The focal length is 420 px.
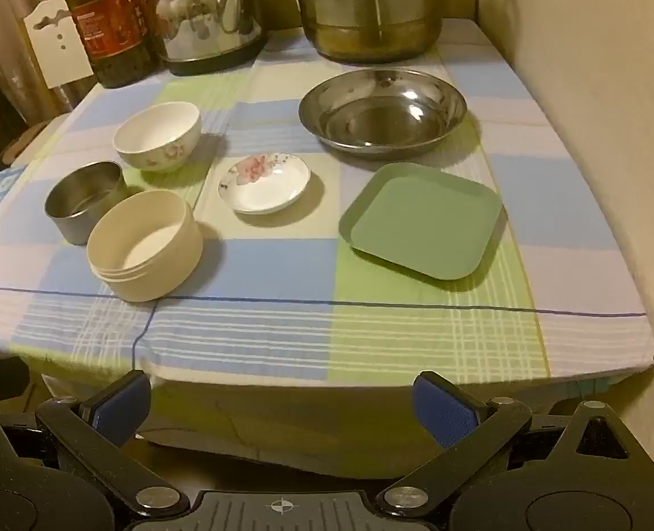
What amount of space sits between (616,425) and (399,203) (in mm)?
367

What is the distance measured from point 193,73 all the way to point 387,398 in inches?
27.56

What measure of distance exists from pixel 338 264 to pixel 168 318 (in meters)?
0.164

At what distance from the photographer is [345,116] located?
54.5 cm

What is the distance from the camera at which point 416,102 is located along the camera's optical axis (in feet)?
1.768

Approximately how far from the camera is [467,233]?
38.9 cm

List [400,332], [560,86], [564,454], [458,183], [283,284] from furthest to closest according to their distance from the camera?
[560,86] → [458,183] → [283,284] → [400,332] → [564,454]

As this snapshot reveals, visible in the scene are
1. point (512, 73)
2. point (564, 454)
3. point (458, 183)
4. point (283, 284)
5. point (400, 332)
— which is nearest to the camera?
point (564, 454)

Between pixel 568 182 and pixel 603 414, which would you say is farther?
pixel 568 182

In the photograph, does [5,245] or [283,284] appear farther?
[5,245]

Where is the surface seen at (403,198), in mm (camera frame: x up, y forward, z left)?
(69, 429, -80)

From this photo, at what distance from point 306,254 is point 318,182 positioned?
108 mm

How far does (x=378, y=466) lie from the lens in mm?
658

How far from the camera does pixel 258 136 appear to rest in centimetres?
55.1

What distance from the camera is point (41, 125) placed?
1.891 metres

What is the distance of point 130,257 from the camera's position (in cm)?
42.6

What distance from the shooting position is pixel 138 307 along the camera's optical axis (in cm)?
38.1

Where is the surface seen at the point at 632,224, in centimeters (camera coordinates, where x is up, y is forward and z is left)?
(4.2, 34.0, -30.7)

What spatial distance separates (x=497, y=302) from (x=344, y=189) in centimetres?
20.5

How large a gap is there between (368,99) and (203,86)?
320 mm

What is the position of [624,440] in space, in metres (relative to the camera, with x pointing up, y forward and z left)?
(-0.035, 0.067, -0.064)

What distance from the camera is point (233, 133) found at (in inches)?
22.26
